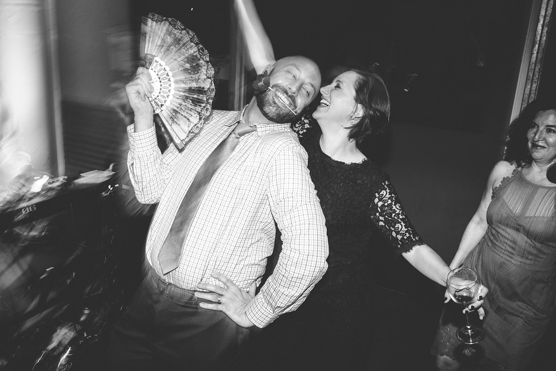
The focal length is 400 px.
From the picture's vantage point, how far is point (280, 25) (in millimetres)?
4168

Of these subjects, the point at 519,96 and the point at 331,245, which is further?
the point at 519,96

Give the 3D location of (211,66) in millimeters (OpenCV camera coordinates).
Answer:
(-263, -469, 1596)

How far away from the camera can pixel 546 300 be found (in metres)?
2.26

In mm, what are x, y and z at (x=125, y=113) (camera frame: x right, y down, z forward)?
(-1210, -573, 3195)

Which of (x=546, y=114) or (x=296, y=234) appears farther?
(x=546, y=114)

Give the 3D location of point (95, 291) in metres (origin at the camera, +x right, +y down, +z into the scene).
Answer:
(-1.13, 0.66, 2.50)

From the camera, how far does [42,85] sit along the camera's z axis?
2.18 meters

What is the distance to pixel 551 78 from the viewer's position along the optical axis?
3.33 metres

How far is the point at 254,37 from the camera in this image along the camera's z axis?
336 centimetres

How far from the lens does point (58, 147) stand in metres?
2.43

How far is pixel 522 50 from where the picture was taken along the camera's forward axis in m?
3.44

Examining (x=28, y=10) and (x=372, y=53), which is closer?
(x=28, y=10)

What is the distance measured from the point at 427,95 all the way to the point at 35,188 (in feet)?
10.8

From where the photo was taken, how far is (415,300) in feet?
12.9

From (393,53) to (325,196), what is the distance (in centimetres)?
244

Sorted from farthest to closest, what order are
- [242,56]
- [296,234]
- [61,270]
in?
[242,56] → [61,270] → [296,234]

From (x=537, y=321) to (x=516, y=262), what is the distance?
342 mm

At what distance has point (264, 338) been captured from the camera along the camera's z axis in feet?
6.91

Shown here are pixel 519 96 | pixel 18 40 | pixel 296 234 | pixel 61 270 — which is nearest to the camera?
pixel 296 234

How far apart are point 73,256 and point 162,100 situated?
126 centimetres

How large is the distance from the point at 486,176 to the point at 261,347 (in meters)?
2.70

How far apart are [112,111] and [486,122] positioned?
3171 mm
